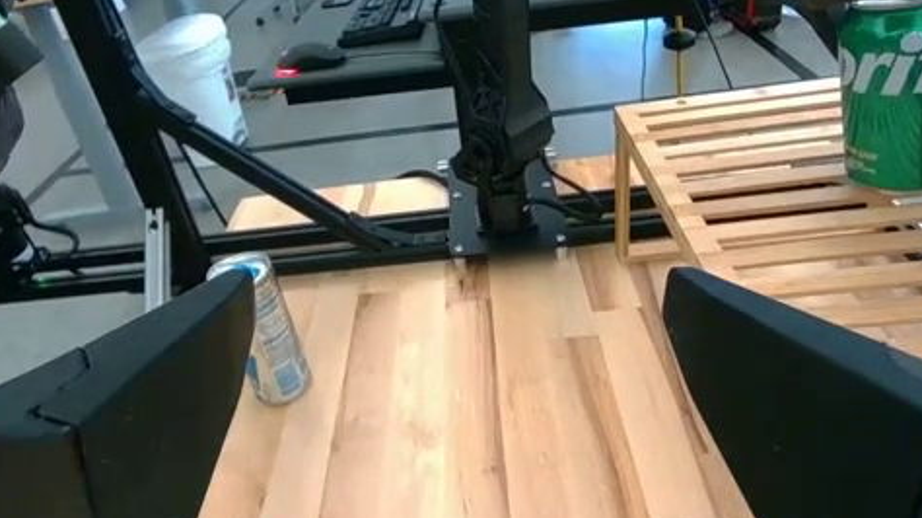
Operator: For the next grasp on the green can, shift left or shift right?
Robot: right
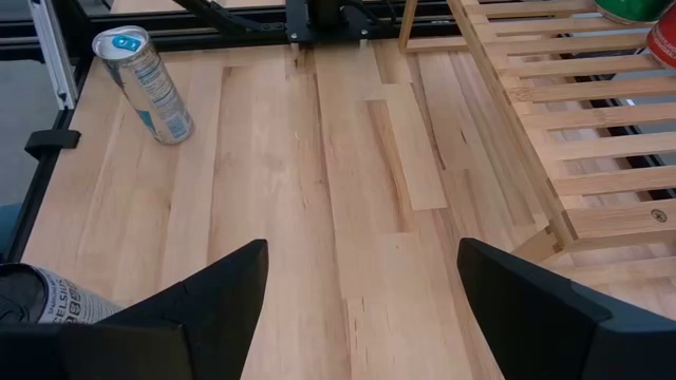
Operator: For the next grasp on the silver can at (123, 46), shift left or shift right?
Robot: left
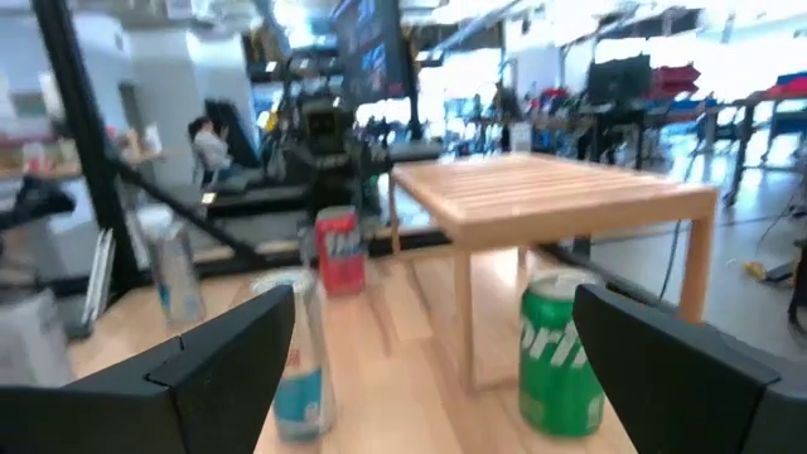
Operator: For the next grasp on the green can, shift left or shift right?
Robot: right
